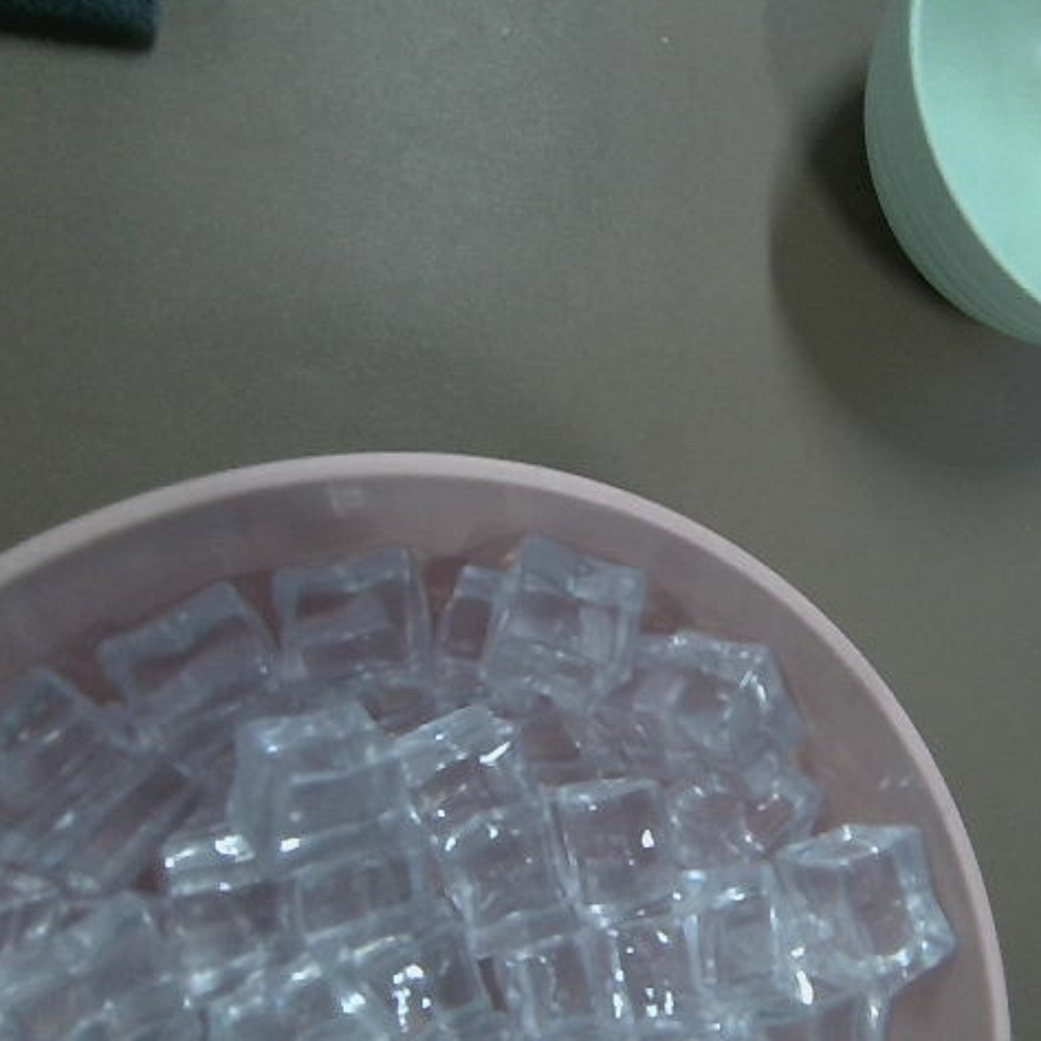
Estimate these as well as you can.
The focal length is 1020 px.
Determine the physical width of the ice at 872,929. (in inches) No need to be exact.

1 in.

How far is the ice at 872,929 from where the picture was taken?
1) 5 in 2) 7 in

2) 7 in

